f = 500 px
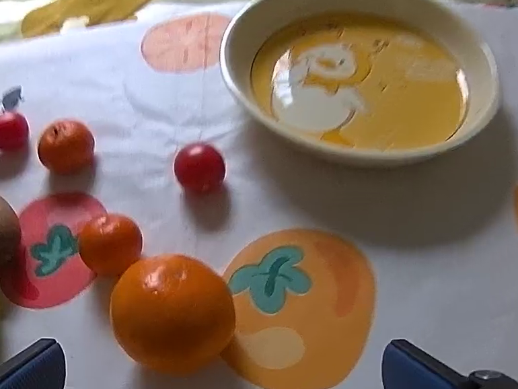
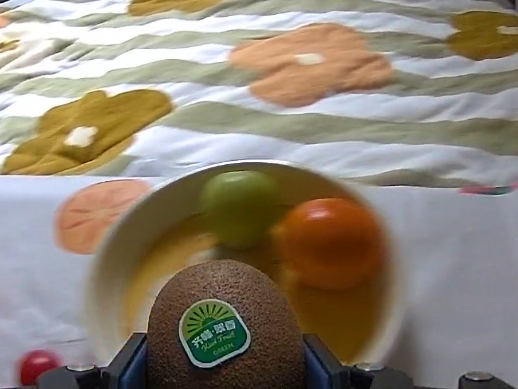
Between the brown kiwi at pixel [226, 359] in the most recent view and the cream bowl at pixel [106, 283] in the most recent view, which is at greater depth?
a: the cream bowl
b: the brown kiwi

a

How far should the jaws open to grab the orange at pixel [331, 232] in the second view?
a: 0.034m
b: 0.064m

b

